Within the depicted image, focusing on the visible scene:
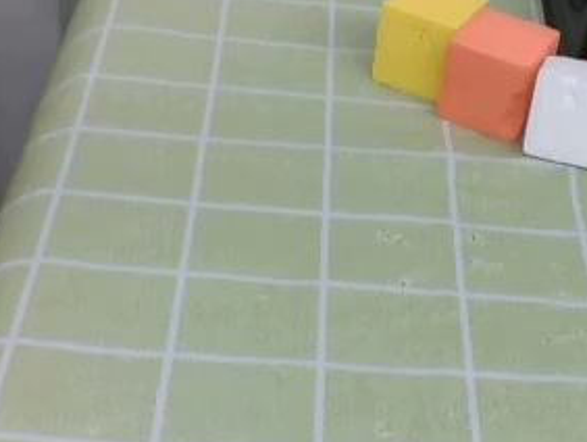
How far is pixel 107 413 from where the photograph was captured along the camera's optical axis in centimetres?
37.4

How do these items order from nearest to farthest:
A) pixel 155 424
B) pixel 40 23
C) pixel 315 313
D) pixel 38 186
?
pixel 155 424, pixel 315 313, pixel 38 186, pixel 40 23

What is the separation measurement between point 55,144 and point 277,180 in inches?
3.36

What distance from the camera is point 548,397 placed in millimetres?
389

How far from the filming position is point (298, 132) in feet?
1.648

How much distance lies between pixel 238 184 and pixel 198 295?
66 mm

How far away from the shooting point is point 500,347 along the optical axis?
40.7 centimetres

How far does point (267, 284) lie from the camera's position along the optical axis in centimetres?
42.6

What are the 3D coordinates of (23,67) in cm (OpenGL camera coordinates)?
(-17.5, 9.9, -84.9)

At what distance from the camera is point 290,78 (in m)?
0.534

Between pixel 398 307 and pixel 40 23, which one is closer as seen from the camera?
pixel 398 307

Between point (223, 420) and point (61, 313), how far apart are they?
0.069 metres

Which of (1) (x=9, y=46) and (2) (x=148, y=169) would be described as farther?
(1) (x=9, y=46)

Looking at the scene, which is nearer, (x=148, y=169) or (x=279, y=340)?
(x=279, y=340)

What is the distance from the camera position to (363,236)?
451 mm

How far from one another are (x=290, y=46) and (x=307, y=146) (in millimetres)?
75

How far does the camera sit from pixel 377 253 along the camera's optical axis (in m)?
0.444

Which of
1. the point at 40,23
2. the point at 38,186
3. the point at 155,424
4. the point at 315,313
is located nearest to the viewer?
the point at 155,424

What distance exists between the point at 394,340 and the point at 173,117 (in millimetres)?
149

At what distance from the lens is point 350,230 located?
0.454 metres

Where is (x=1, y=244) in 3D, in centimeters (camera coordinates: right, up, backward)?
(-9.9, -0.9, -43.8)

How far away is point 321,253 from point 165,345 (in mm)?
72

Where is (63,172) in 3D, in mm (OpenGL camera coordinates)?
(-84, 18, -472)
